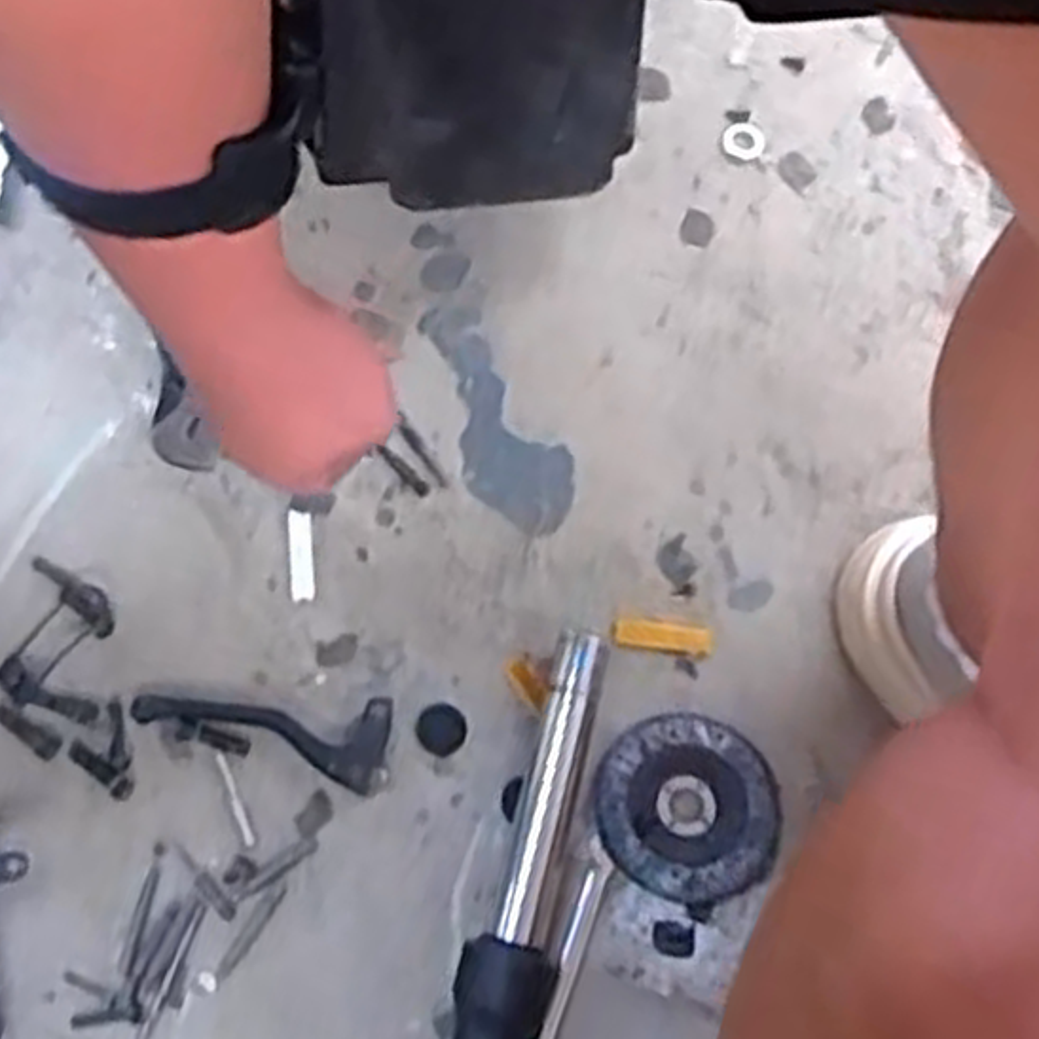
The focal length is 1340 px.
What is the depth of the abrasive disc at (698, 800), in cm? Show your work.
Edge pixels: (690, 713), (692, 913)
Physical span ≈ 9.8 cm
Apparent span = √((692 − 690)² + (913 − 713)²) = 200 px
Distance from the camera = focal length × physical span / apparent span = 1340 × 9.8 / 200 = 65.7 cm
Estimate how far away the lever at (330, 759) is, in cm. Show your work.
Edge pixels: (131, 715), (393, 719)
Physical span ≈ 13.0 cm
Apparent span = √((393 − 131)² + (719 − 715)²) = 262 px
Distance from the camera = focal length × physical span / apparent span = 1340 × 13.0 / 262 = 66.5 cm
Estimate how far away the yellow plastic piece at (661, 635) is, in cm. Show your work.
Edge pixels: (611, 628), (713, 644)
Physical span ≈ 5.2 cm
Apparent span = √((713 − 611)² + (644 − 628)²) = 103 px
Distance from the camera = focal length × physical span / apparent span = 1340 × 5.2 / 103 = 67.7 cm
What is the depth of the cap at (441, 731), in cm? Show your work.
Edge pixels: (440, 702), (440, 759)
Physical span ≈ 2.9 cm
Apparent span = 759 − 702 = 57 px
Distance from the camera = focal length × physical span / apparent span = 1340 × 2.9 / 57 = 68.2 cm
